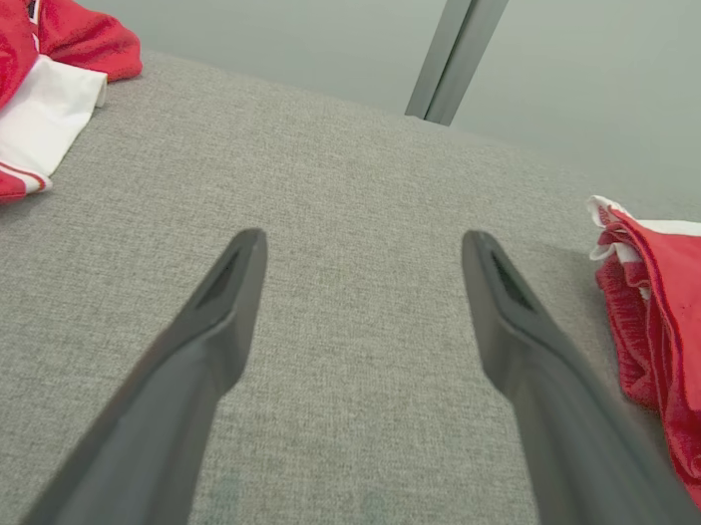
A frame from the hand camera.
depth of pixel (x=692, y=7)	62.1 centimetres
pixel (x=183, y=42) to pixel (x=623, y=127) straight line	66.7 centimetres
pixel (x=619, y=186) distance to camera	41.8 centimetres
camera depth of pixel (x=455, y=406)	20.0 centimetres
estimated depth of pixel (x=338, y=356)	20.1 centimetres
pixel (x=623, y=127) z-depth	74.4 centimetres
